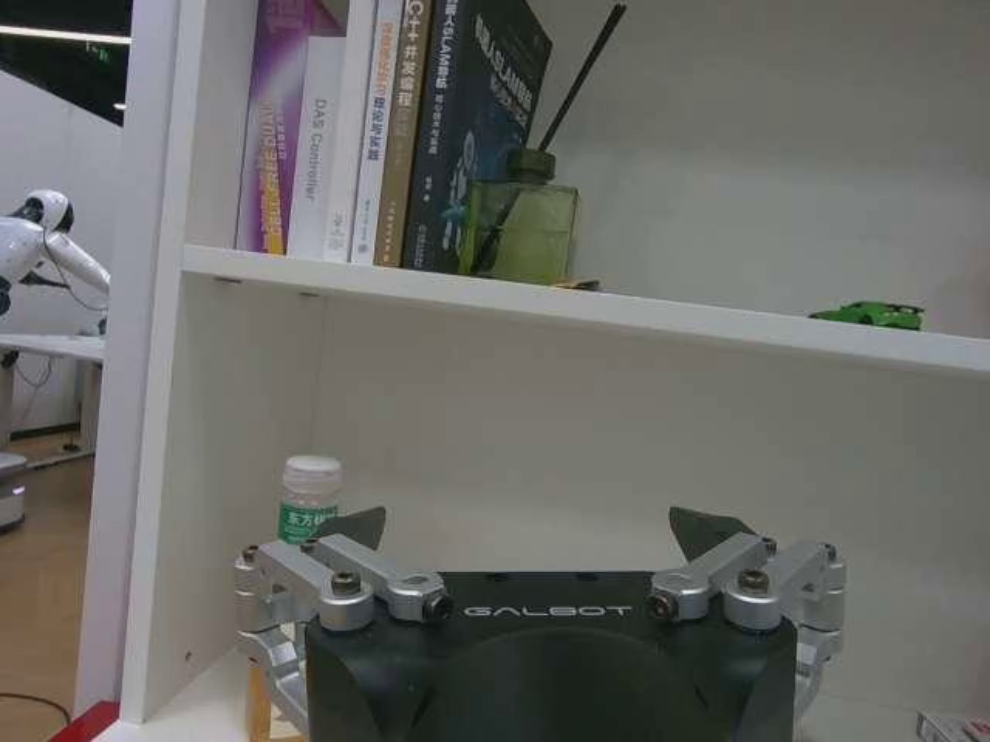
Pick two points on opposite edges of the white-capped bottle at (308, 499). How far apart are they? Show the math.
Actual span ≈ 3.8 cm
Endpoints: (284, 497), (338, 502)
Span in pixels = √((338 - 284)² + (502 - 497)²) = 54 px
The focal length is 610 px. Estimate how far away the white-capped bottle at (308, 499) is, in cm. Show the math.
Depth = focal length × actual span / span in pixels = 610 × 3.8 / 54 = 42.9 cm
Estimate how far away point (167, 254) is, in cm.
41.2
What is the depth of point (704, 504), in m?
0.602
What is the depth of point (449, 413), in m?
0.633
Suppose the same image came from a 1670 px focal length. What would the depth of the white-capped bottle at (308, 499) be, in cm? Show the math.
Depth = focal length × actual span / span in pixels = 1670 × 3.8 / 54 = 117.5 cm
